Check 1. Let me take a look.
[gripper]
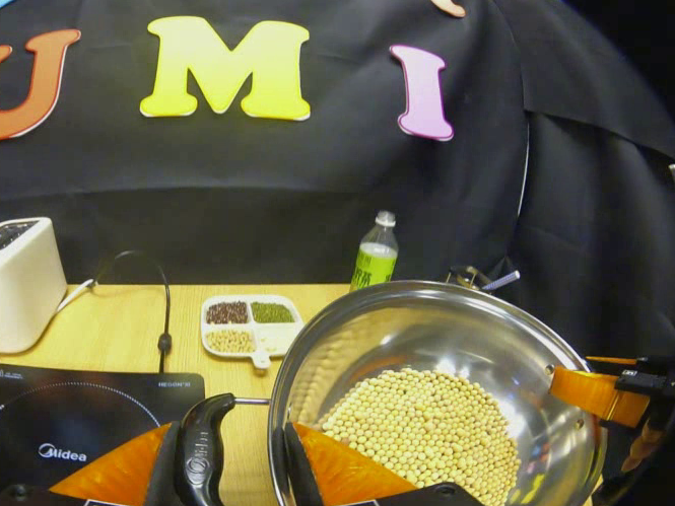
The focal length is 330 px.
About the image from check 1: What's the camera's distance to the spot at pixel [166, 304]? 45.4 centimeters
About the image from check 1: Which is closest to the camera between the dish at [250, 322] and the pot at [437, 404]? the pot
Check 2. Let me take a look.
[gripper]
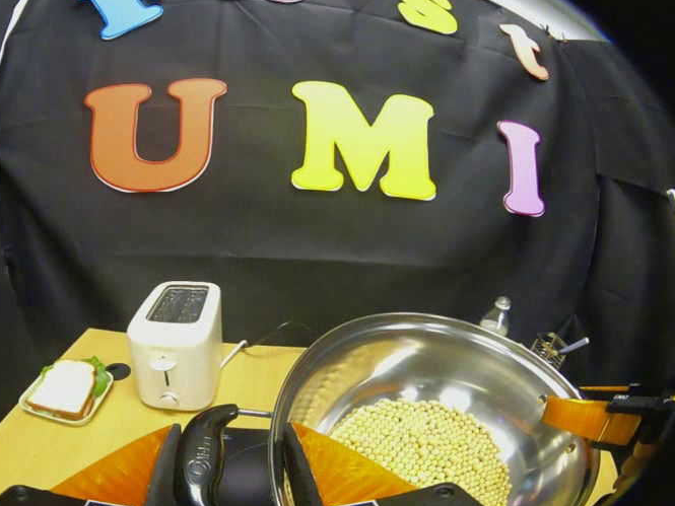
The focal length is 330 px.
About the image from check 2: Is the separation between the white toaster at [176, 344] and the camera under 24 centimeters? no
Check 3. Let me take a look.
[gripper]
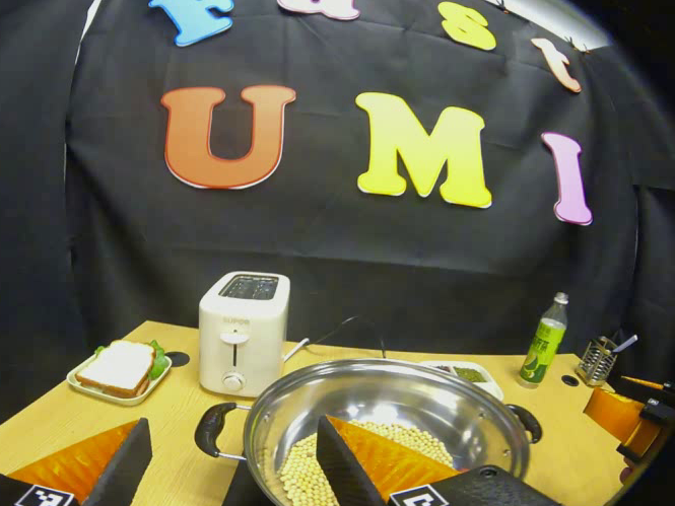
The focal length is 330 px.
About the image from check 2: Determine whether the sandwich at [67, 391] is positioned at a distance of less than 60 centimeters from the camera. yes
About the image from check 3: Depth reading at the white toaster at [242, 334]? 38.1 centimeters
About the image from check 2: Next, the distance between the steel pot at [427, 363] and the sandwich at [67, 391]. 46.6 centimeters
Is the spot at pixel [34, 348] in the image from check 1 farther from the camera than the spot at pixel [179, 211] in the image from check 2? no
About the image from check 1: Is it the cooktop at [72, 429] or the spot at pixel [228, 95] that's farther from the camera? the spot at pixel [228, 95]
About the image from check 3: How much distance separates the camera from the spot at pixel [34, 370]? 42.0 centimeters
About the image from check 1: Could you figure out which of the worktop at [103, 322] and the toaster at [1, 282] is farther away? the worktop
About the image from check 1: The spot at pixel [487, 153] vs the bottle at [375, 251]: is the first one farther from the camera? yes
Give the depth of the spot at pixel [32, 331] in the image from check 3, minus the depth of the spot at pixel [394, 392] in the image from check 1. 21.2 centimeters
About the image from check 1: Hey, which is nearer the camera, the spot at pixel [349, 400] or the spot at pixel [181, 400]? the spot at pixel [349, 400]
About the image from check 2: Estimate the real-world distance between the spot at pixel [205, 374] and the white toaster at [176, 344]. 7.5 centimeters
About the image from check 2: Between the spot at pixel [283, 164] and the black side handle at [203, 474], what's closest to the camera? the black side handle at [203, 474]
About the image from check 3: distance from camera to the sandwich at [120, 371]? 33.6 centimeters
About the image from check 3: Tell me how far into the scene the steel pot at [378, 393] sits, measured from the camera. 35.3 centimeters
